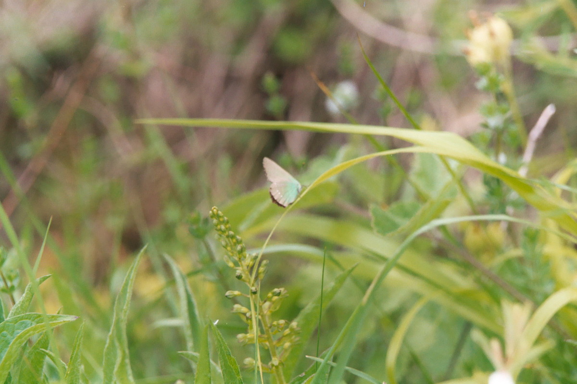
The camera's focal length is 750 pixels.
**Question:** In this image, which is closer: the yellow flower located at (489, 42) or the pointed green leaf located at (186, 306)?
**Answer:** the pointed green leaf

**Question:** How far off is point (390, 299) from whoever took this picture? Roughly is fine. Spell it out.
**Answer:** thirteen inches

**Question:** Point (434, 180) is it farther from camera than point (307, 320)?
**Answer:** yep

**Question:** Find the depth of the broad green leaf located at (312, 320). Roughly is fine. Spell it out.
**Answer:** nine inches

**Question:** How far from the camera would you say point (403, 212) is? Roughly is fine. Spell it out.
**Answer:** eleven inches

**Question:** In three-dimensional space, how far apart are the broad green leaf located at (312, 320) and point (390, 299)? Roughly is fine. Spell it out.
**Answer:** four inches

